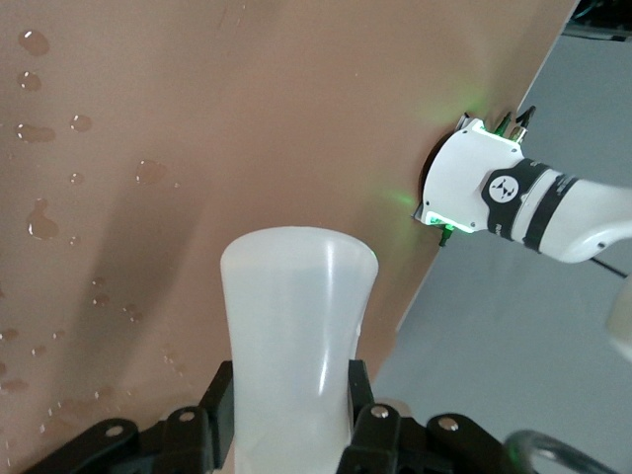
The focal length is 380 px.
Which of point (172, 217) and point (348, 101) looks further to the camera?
point (348, 101)

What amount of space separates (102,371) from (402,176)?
435mm

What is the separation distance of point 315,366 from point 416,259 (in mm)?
624

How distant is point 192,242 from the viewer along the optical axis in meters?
0.347

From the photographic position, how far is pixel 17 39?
20.6 centimetres

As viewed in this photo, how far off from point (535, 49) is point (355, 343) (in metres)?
0.739

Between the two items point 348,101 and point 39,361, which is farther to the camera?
point 348,101

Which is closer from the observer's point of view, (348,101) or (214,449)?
(214,449)

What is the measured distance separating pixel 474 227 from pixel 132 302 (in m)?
0.480

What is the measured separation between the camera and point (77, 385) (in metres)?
0.332

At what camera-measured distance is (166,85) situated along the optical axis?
10.61 inches

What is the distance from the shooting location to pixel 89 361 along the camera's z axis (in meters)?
0.330

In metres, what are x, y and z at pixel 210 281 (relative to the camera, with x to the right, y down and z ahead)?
(-0.109, 0.044, 0.386)

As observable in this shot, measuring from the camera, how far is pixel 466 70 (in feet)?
1.781

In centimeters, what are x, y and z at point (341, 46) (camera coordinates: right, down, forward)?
(2.2, -18.3, 36.3)

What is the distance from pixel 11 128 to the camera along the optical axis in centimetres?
22.1

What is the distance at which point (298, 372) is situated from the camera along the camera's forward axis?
133 mm

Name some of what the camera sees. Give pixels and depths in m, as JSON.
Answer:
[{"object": "bottle", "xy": [296, 325], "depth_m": 0.135}]
